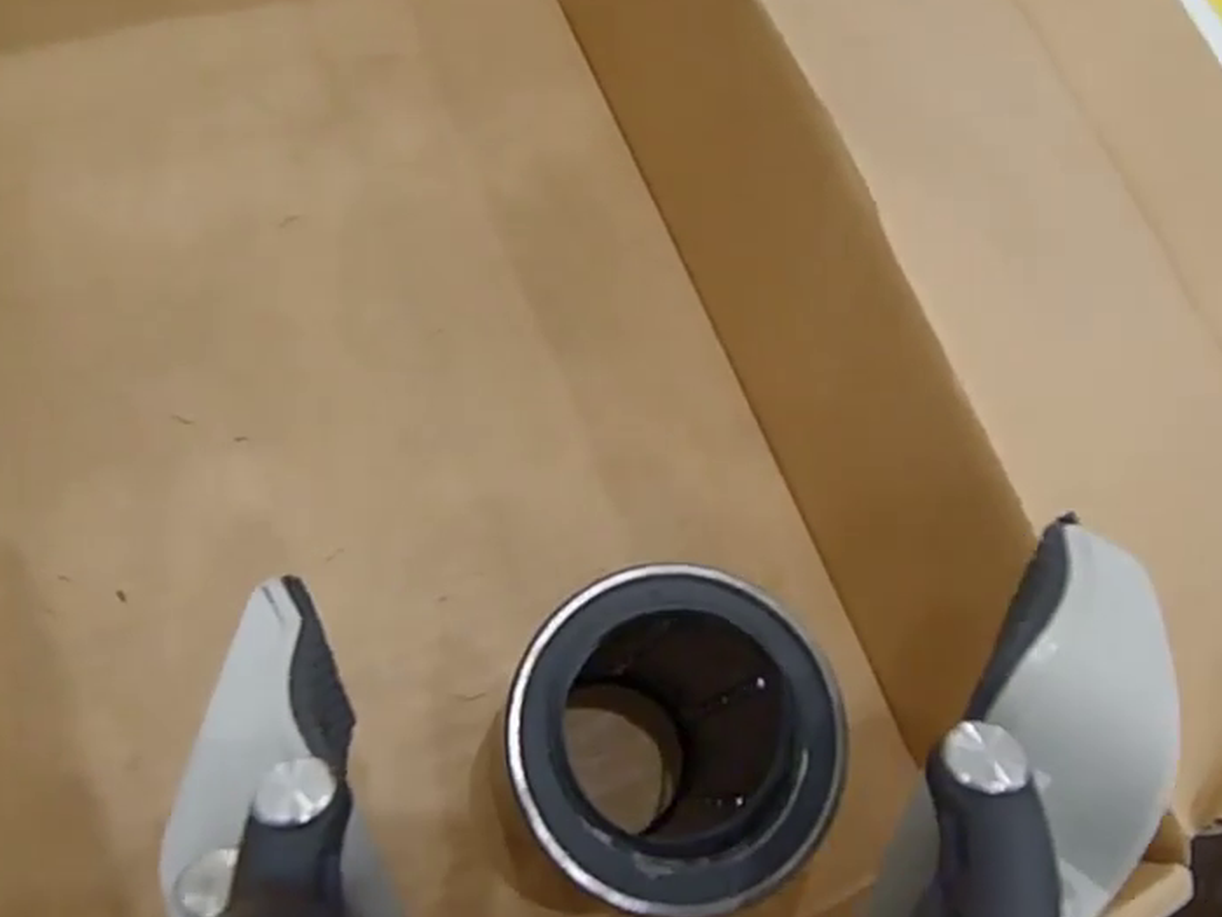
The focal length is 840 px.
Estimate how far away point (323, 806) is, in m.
0.087
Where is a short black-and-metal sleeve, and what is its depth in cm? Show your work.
Location: (676, 877)
Edges: (549, 619), (798, 868)
Size in the image = sqrt((798 - 549)^2 + (868 - 619)^2) = 352 px
Actual size ≈ 5.2 cm
Distance from the camera = focal length * actual size / size in the image = 840 * 5.2 / 352 = 12.4 cm
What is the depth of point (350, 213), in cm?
20.5
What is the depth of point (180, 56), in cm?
20.5
